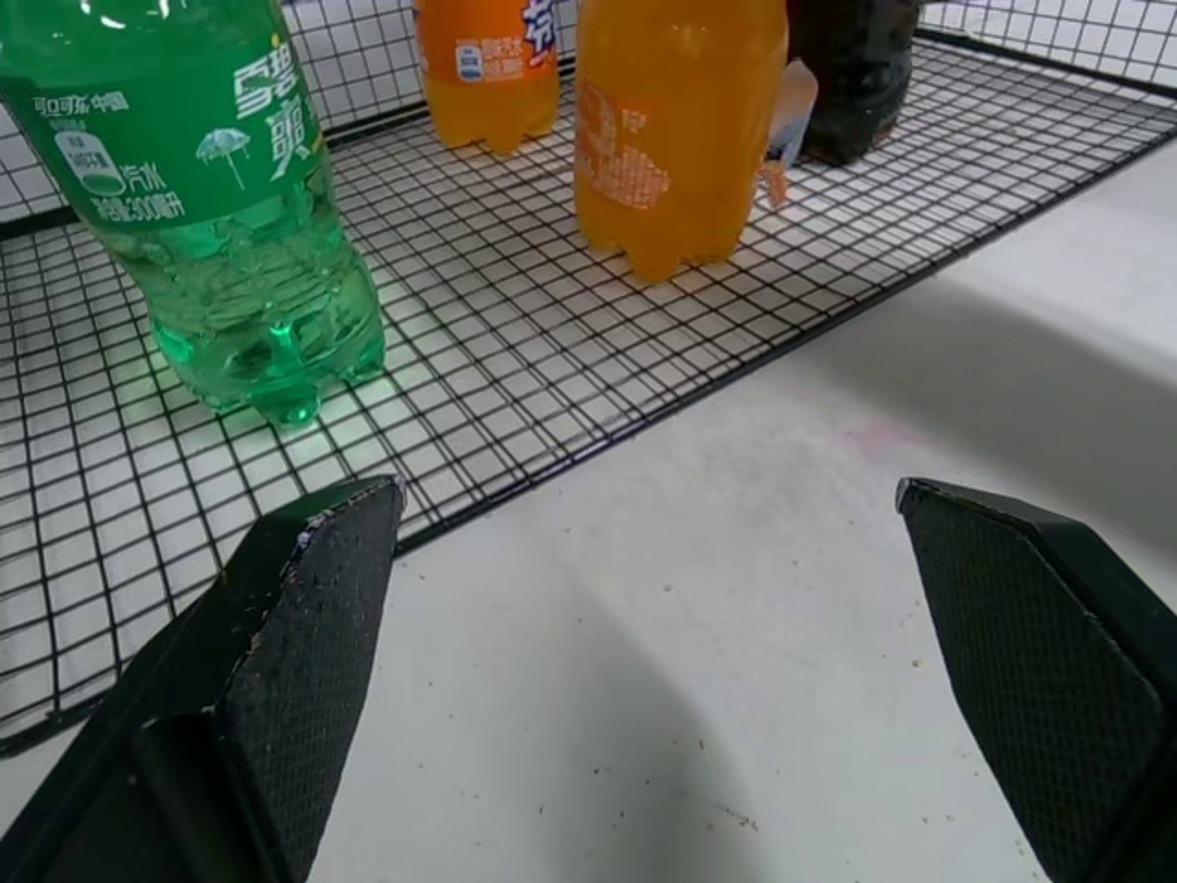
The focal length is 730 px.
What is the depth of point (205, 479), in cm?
20.2
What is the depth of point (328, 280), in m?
0.199
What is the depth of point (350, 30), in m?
0.340
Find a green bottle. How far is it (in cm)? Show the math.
Pixel: (205, 205)
Edges: (91, 233), (326, 154)
Apparent size = sqrt((326 - 91)^2 + (233 - 154)^2) = 248 px
Actual size: about 5.9 cm
Distance from the camera = focal length * actual size / apparent size = 730 * 5.9 / 248 = 17.4 cm
